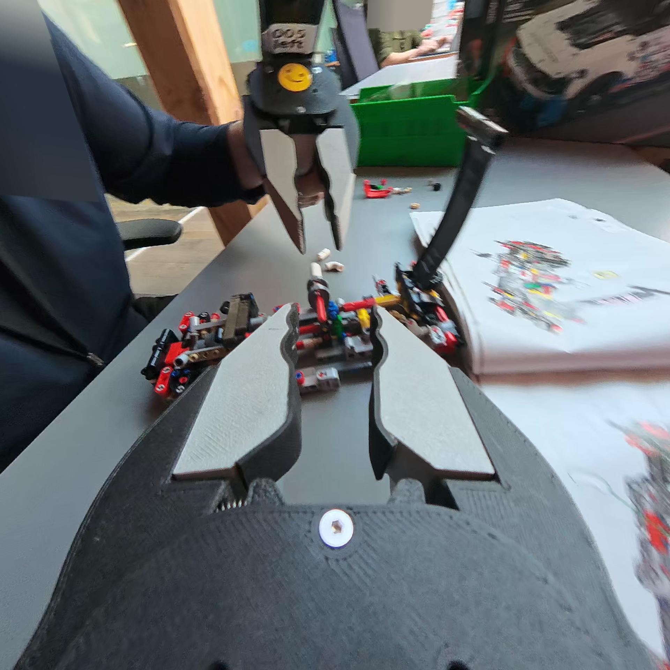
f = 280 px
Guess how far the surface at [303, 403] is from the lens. 8.1 in.
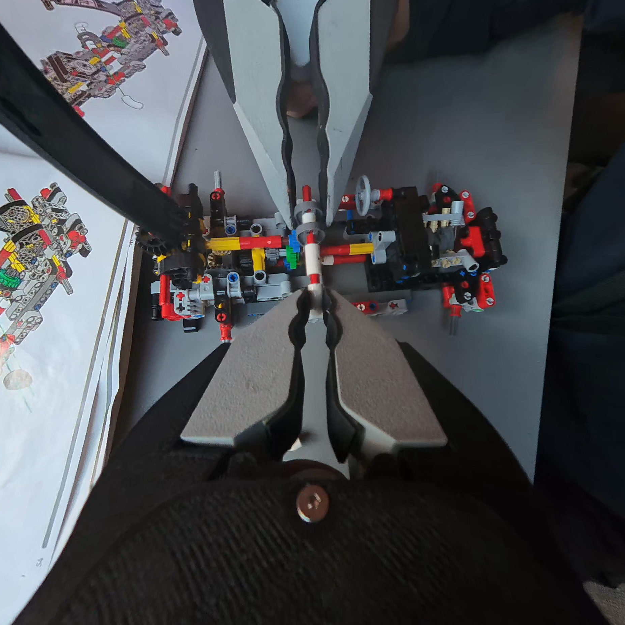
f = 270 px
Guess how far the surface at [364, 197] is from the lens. 6.5 in.
